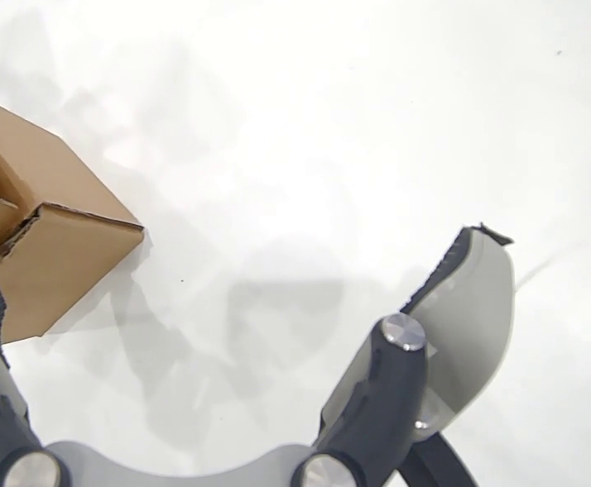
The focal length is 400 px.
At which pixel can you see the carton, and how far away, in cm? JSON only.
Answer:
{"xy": [11, 192], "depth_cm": 10.6}

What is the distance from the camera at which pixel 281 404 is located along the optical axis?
17.7 cm

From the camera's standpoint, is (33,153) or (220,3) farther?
(220,3)

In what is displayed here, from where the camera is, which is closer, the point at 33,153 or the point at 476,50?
the point at 33,153

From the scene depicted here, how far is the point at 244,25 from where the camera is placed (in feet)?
0.62

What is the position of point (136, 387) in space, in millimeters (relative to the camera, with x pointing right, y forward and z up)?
(-76, 180, -69)

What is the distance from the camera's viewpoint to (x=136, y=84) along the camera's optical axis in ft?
0.62

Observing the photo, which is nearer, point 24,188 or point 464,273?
point 464,273

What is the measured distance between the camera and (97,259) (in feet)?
0.53

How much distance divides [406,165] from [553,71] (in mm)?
73

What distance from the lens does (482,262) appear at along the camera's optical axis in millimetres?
88

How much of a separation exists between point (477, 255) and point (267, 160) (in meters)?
0.11

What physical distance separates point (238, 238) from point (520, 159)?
0.12 meters

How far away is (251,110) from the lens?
0.19 metres

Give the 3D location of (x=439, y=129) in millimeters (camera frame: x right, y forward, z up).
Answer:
(60, 182, 49)

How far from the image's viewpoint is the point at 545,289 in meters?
0.18

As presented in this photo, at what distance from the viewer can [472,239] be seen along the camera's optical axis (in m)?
0.09

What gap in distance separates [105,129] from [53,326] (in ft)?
0.35
